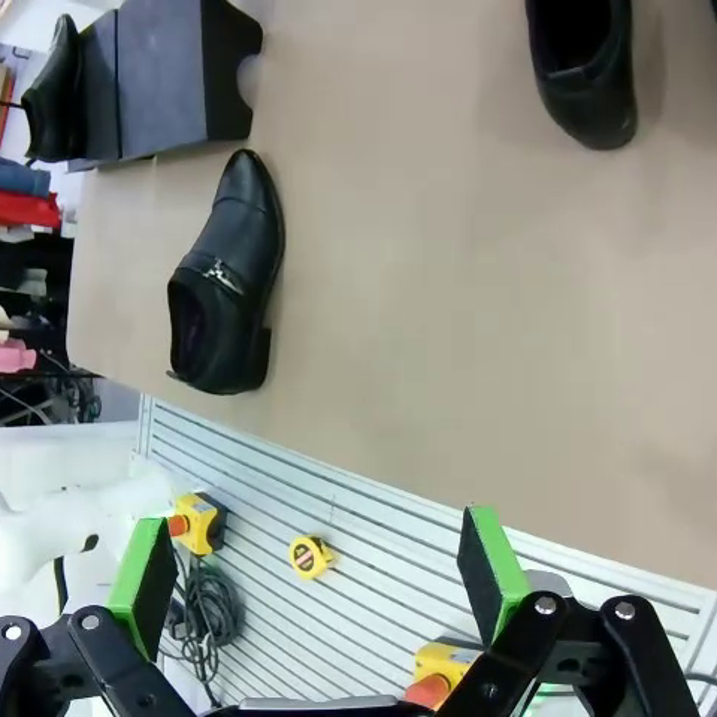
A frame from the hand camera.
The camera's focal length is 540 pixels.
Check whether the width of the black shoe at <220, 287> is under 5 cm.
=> Nope
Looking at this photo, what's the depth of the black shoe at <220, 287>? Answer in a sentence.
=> The black shoe at <220, 287> lies at roughly 53.3 cm from the camera.
